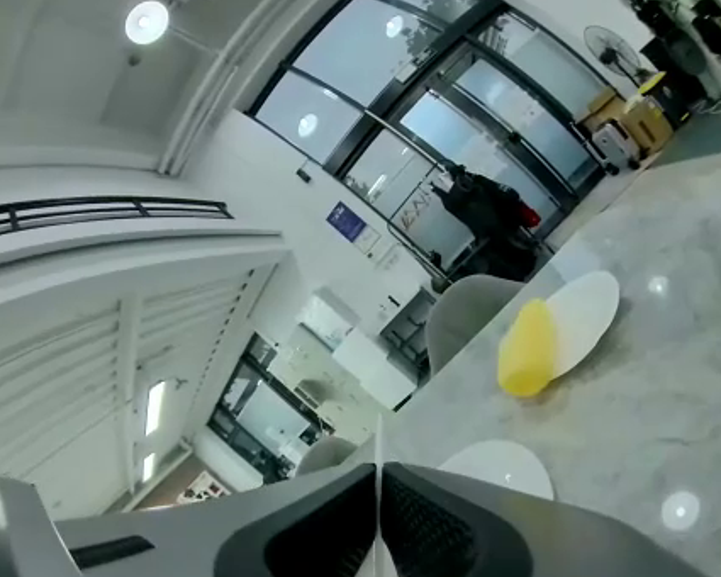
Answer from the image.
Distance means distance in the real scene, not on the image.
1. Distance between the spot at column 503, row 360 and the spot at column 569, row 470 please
About 11.5 centimetres.
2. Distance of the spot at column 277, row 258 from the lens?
That's 334.7 centimetres.
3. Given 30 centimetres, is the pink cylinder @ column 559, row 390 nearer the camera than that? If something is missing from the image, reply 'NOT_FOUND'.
NOT_FOUND
